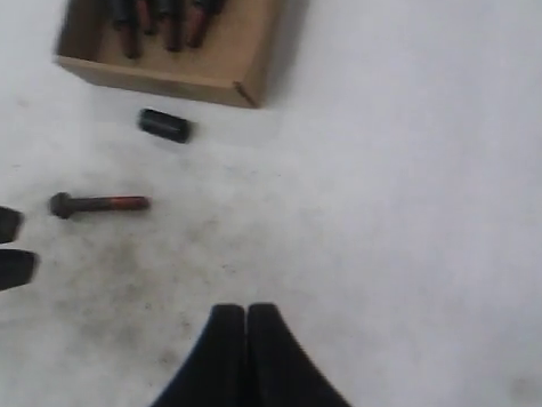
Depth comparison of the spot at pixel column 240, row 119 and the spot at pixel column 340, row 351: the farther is the spot at pixel column 240, row 119.
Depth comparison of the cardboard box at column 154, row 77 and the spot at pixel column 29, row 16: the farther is the spot at pixel column 29, row 16.
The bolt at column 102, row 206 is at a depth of 404 mm.
